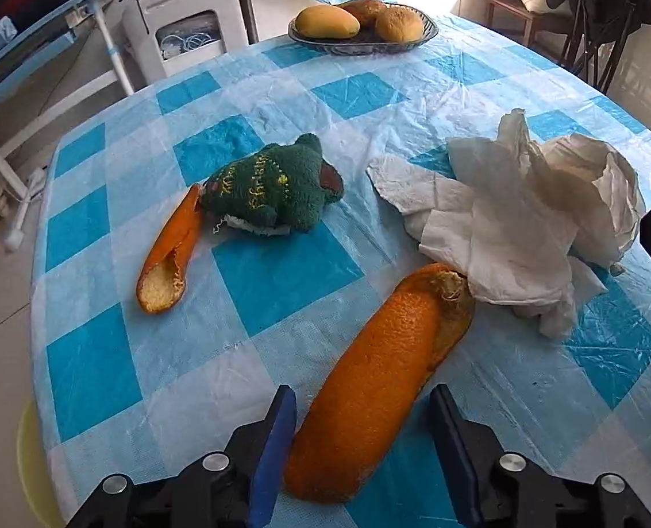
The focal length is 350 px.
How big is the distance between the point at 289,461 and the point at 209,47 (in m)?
1.201

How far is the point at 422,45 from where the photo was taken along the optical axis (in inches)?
11.57

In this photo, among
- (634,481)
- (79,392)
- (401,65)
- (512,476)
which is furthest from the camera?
(401,65)

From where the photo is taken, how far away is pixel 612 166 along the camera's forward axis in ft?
0.351

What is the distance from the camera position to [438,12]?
0.360m

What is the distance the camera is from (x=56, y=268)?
0.177 m

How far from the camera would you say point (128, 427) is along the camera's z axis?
4.76 inches

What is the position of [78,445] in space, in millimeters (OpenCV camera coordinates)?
(-116, 77, 116)

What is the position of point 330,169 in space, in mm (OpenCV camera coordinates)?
(2, -46, 168)

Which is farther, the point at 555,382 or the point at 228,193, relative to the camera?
the point at 228,193

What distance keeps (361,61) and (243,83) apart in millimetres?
102

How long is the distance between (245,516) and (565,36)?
1570 mm

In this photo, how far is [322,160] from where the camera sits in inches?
6.58

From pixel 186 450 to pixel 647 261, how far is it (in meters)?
0.247

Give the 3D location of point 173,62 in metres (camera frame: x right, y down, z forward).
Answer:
(-0.499, -0.659, 0.931)

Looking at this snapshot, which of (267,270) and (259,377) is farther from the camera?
(267,270)

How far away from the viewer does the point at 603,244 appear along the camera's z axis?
0.115 metres

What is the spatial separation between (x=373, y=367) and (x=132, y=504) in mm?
82

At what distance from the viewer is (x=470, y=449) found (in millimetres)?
74

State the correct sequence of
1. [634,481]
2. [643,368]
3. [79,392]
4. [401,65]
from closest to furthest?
[634,481] < [643,368] < [79,392] < [401,65]

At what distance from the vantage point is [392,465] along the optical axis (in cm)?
10.6

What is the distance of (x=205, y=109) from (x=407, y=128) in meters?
0.156

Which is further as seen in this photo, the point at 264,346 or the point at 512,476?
the point at 264,346
